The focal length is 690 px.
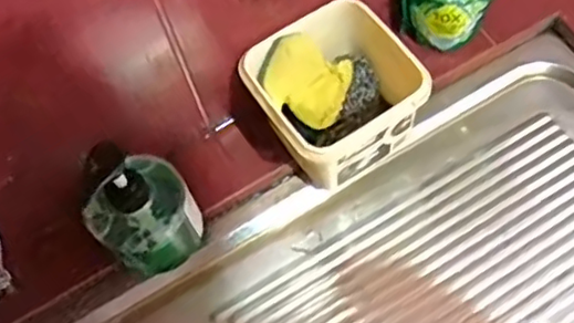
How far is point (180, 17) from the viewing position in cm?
55.0

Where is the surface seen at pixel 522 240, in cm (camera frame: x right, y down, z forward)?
(22.7, 7.6, 64.5)

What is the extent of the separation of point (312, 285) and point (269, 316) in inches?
1.90

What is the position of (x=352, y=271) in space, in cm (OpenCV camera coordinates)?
(6.2, 10.2, 64.4)

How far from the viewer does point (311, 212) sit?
668mm

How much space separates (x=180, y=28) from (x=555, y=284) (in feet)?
1.300

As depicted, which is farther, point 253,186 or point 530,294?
point 253,186

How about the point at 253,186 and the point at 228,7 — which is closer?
the point at 228,7

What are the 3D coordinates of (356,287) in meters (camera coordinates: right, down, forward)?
(0.065, 0.115, 0.637)

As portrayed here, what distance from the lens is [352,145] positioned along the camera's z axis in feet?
1.923

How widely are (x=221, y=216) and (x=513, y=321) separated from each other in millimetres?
287

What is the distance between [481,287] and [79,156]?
1.240 ft

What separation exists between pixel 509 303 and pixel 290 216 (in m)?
0.219

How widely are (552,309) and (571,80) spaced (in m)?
0.243

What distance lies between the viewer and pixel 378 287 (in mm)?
634

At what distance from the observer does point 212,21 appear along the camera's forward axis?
57.6 cm

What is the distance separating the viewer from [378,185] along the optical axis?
2.259ft

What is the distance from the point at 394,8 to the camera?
68.3 cm

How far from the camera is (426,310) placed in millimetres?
615

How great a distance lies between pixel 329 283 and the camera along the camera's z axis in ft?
2.104
